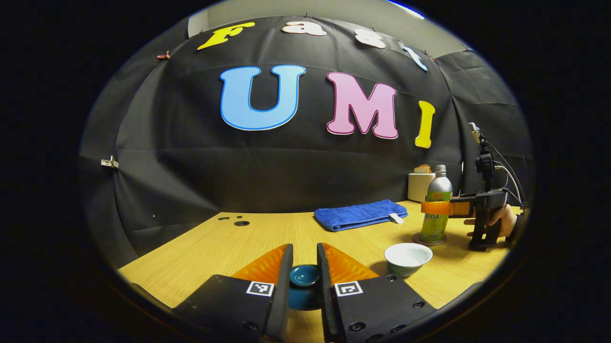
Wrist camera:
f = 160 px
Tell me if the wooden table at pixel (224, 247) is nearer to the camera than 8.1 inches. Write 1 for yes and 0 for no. 0
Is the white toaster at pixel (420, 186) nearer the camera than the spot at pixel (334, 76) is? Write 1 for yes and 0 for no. 0
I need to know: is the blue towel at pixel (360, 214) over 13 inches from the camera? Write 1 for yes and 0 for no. 1
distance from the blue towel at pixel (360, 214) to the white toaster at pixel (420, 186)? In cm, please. I'd say 43.7 centimeters.
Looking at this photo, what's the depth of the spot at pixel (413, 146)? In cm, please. Looks like 64.6 centimeters.
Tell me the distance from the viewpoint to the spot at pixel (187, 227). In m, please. Close to 0.481 meters.
